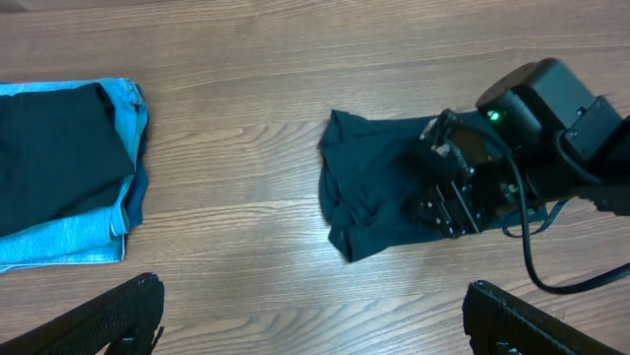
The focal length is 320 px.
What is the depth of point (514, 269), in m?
0.478
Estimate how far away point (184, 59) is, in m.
0.539
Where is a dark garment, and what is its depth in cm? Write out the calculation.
Pixel: (66, 164)
Endpoints: (53, 92), (68, 215)
Size in pixels = √((68 - 53)² + (215 - 92)²) = 124 px
Real size ≈ 15.1 cm
Distance = focal length × real size / size in pixels = 320 × 15.1 / 124 = 39.0 cm
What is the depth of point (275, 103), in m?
0.527
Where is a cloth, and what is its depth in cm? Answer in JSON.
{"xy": [77, 240], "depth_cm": 40.5}
